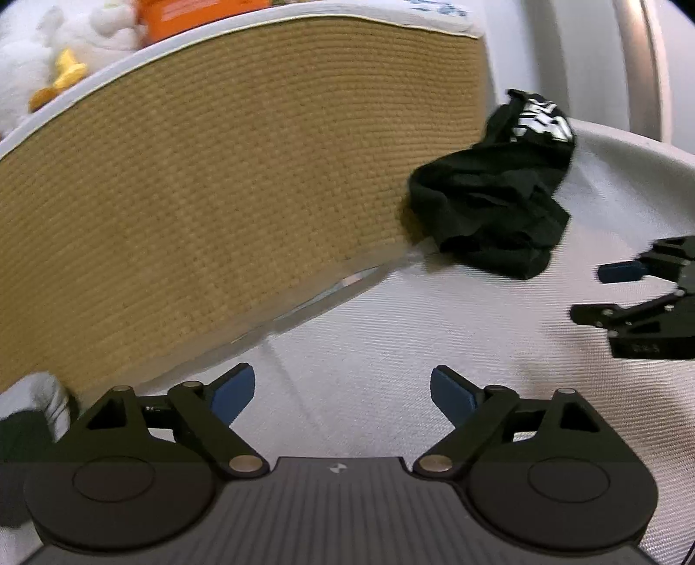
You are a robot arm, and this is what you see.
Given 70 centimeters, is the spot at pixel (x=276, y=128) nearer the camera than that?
Yes.
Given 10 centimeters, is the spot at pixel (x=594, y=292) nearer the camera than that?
No.
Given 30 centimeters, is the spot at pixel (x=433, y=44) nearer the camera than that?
No.
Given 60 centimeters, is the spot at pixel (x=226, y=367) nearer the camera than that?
Yes.
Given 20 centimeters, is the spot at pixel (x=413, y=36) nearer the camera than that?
No.
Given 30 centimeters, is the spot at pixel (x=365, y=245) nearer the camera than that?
No.
